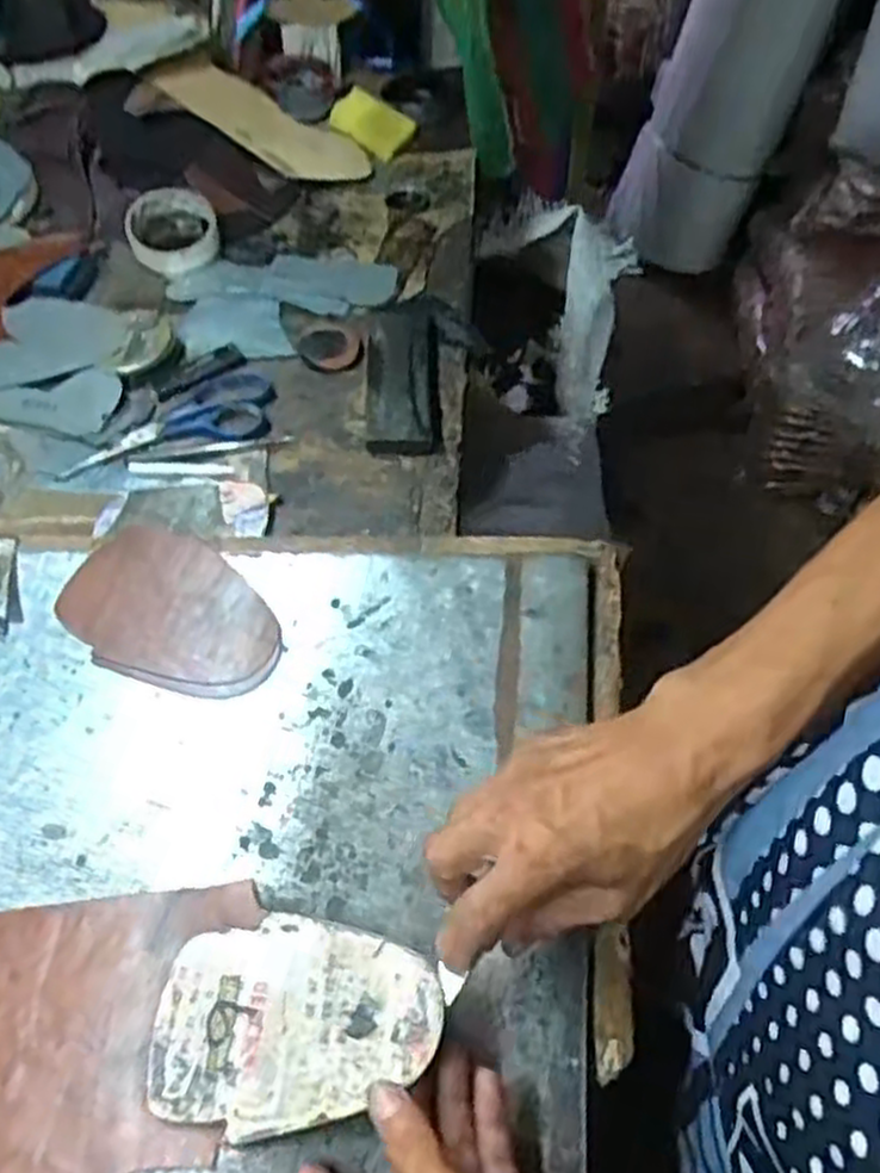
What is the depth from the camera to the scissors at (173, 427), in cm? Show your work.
Opposite edges: (59, 477), (268, 432)
True span across the line of sight ≈ 17.2 cm
Apparent span = √((268 − 59)² + (477 − 432)²) = 214 px
Focal length ≈ 910 px
Distance = focal length × true span ÷ apparent span = 910 × 17.2 ÷ 214 = 73.1 cm
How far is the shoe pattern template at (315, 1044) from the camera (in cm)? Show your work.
Opposite edges: (151, 1030), (443, 1028)
True span across the line of sight ≈ 13.9 cm
Apparent span = √((443 − 151)² + (1030 − 1028)²) = 292 px
Distance = focal length × true span ÷ apparent span = 910 × 13.9 ÷ 292 = 43.3 cm
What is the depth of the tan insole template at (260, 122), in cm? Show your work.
Opposite edges: (159, 71), (357, 181)
True span across the line of sight ≈ 23.8 cm
Apparent span = √((357 − 159)² + (181 − 71)²) = 227 px
Distance = focal length × true span ÷ apparent span = 910 × 23.8 ÷ 227 = 95.4 cm
